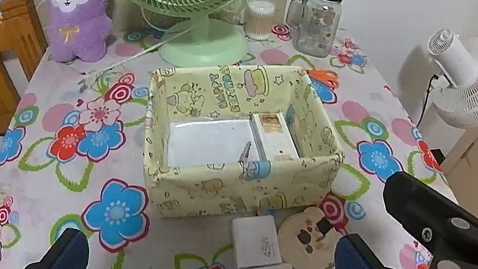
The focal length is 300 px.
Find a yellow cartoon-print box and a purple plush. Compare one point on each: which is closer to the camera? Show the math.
Yellow cartoon-print box: pixel (223, 93), depth ≈ 38.6 cm
Purple plush: pixel (81, 27), depth ≈ 48.8 cm
Comparison: 38.6 < 48.8
Closer: yellow cartoon-print box
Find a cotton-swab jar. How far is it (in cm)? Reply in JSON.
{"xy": [258, 25], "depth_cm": 56.8}
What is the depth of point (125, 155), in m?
0.397
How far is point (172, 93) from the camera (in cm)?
38.0
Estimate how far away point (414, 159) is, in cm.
39.7
